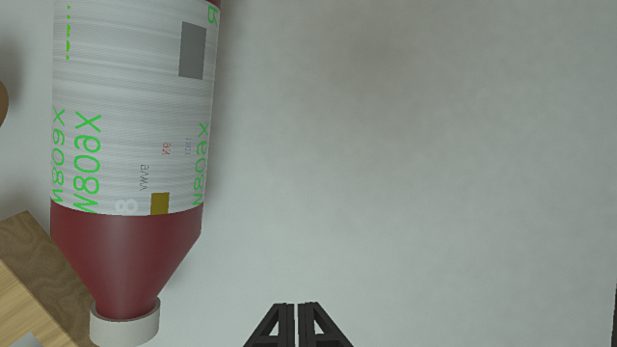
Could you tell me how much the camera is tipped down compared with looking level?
79 degrees
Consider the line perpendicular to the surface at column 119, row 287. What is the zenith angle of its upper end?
31 degrees
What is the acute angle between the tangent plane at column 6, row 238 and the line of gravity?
0 degrees
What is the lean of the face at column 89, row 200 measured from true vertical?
83 degrees
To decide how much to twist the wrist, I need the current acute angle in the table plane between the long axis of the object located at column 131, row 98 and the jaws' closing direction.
82 degrees
